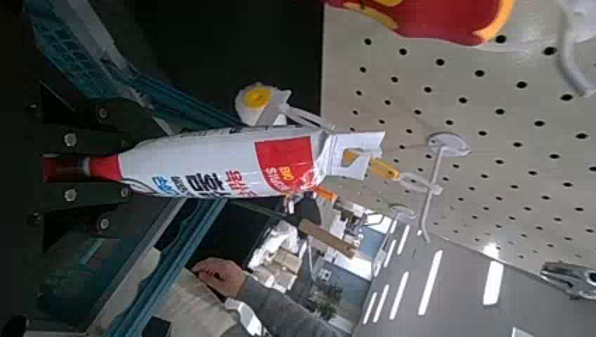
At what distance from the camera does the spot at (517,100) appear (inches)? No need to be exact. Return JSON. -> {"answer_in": 9}
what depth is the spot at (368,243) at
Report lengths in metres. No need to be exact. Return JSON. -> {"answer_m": 6.09}
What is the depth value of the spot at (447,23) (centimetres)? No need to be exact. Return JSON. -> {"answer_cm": 12}
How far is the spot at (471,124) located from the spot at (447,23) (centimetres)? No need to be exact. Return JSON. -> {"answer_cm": 17}
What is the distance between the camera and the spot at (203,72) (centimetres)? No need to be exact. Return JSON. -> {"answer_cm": 42}
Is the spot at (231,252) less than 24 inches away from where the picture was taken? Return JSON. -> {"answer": false}
